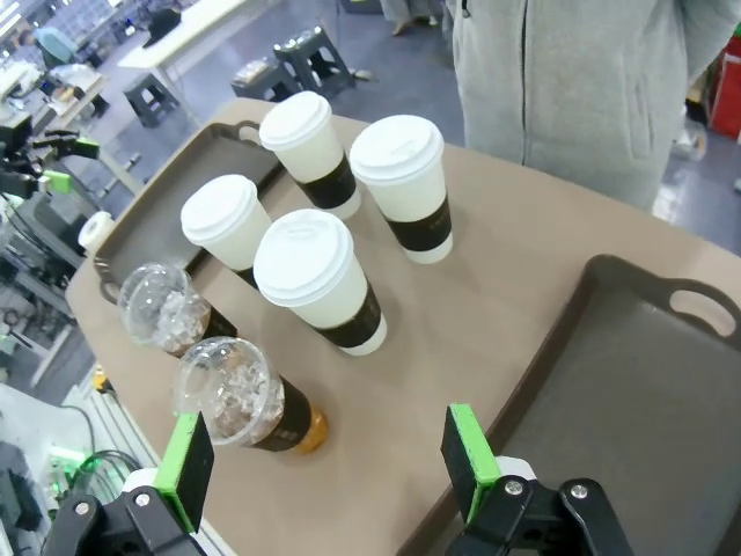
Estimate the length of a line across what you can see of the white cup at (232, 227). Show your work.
True size ≈ 7.8 cm
Edges: (213, 255), (256, 193)
Size in the image = √((256 − 213)² + (255 − 193)²) = 75 px
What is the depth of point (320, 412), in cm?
42.4
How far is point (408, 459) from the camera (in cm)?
38.8
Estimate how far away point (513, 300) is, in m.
0.437
